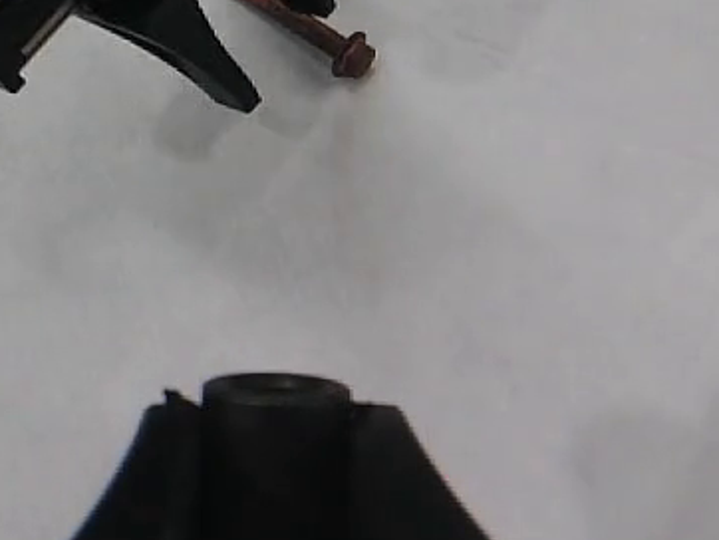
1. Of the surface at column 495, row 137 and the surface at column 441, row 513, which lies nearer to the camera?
the surface at column 441, row 513
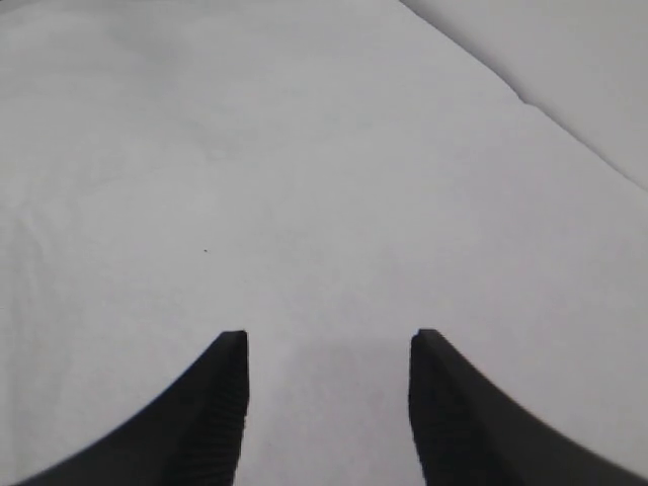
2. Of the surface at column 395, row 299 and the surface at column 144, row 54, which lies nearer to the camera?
the surface at column 395, row 299
